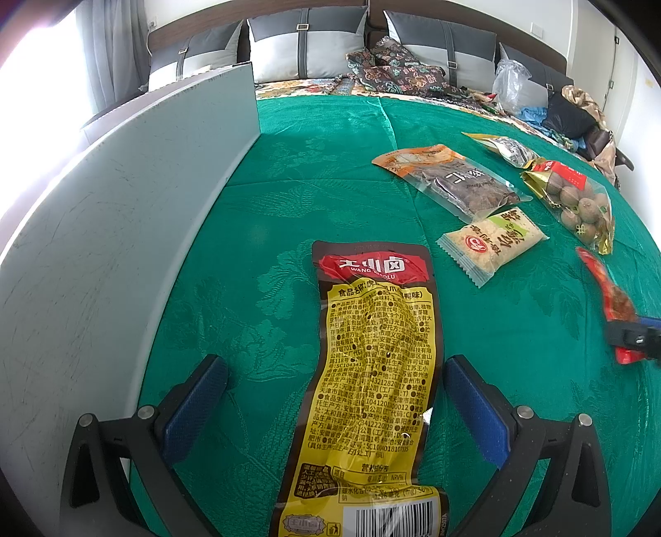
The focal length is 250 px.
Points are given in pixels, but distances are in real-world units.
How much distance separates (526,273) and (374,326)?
129 mm

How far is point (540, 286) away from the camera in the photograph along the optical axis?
0.137m

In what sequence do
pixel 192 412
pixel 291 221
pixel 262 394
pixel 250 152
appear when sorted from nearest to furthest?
pixel 192 412 → pixel 262 394 → pixel 291 221 → pixel 250 152

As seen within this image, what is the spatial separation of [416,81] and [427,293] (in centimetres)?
94.4

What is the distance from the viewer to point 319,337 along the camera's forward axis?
120 mm

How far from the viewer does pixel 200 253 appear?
0.155 m

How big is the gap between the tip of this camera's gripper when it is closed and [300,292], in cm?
3.6

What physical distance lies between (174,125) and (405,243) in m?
0.166

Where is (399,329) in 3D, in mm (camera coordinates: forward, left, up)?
(107, -29, -20)

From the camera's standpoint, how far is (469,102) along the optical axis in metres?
0.685

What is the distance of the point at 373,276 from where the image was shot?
0.427 feet

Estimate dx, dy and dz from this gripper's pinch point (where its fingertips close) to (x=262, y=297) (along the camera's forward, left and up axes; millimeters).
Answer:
(5, 39, 28)

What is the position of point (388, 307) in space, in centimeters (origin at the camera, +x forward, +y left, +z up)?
(11.4, -2.5, -1.1)

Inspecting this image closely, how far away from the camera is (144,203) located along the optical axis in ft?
0.341

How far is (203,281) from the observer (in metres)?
0.141

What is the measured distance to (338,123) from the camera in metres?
0.288

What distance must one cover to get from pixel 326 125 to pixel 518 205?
246mm

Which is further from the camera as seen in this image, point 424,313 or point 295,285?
point 295,285

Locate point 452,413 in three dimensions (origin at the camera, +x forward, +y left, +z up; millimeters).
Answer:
(97, -55, -60)

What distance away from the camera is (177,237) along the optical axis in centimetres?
14.2

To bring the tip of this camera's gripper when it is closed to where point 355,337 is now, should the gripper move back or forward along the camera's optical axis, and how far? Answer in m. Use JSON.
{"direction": "back", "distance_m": 0.021}

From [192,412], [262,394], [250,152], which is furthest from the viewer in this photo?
[250,152]

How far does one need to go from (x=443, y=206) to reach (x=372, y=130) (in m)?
0.166

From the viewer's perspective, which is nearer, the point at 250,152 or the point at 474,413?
the point at 474,413

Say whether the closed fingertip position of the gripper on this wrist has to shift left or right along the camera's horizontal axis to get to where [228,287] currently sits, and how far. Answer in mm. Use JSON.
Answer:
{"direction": "left", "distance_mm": 61}

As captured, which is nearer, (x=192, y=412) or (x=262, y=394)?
(x=192, y=412)

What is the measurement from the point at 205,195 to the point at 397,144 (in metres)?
0.207
